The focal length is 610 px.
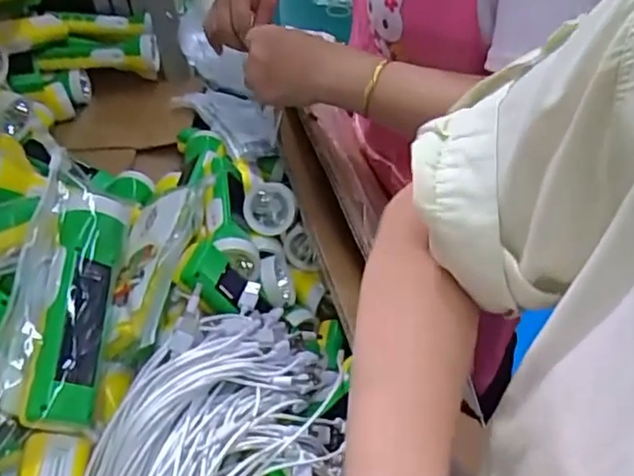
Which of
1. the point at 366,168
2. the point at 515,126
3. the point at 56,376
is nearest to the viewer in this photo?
the point at 515,126

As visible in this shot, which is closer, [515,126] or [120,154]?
[515,126]

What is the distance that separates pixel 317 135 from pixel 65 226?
0.924 feet

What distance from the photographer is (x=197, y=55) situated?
0.941 meters

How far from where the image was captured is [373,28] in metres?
0.632

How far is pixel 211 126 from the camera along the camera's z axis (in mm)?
814

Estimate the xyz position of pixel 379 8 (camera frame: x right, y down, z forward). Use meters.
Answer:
(0.062, -0.226, 0.602)

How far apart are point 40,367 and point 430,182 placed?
0.292m

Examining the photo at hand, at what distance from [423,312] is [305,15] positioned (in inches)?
35.62

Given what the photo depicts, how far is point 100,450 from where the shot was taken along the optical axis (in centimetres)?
41.8

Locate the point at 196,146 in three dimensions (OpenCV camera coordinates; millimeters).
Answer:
(-147, -113, 770)

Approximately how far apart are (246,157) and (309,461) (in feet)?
1.268

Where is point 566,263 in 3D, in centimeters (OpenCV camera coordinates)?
(11.2, 1.1, 26.7)

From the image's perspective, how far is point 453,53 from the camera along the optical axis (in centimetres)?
60.6

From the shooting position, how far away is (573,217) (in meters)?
0.252

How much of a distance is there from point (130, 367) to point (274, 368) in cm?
10.8

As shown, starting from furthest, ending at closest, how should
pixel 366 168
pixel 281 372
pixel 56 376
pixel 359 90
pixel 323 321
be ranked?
pixel 366 168, pixel 323 321, pixel 359 90, pixel 281 372, pixel 56 376

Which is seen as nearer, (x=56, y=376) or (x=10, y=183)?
(x=56, y=376)

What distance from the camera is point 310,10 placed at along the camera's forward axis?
1148 millimetres

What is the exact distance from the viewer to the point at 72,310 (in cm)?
43.7

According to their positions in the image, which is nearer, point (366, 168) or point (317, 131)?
point (317, 131)

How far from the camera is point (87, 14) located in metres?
0.931

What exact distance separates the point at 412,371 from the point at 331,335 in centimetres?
26.2
